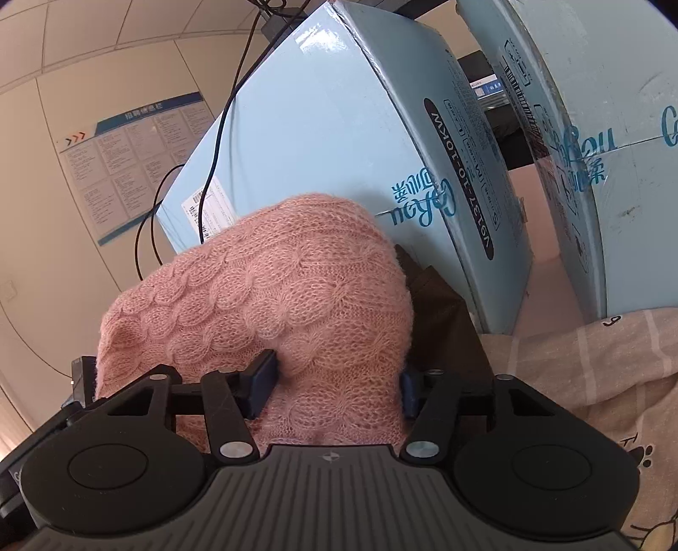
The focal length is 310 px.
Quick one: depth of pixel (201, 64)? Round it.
2.01 meters
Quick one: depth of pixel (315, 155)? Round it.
0.21 meters
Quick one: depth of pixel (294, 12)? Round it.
0.23 meters
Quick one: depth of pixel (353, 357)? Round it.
0.12 meters
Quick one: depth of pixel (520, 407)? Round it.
0.07 meters
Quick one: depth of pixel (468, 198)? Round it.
0.19 meters
